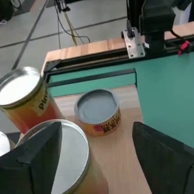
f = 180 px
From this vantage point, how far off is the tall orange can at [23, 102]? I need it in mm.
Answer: 192 mm from the camera.
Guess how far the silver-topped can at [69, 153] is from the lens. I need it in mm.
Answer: Roughly 134 mm from the viewpoint.
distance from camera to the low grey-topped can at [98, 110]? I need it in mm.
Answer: About 244 mm.
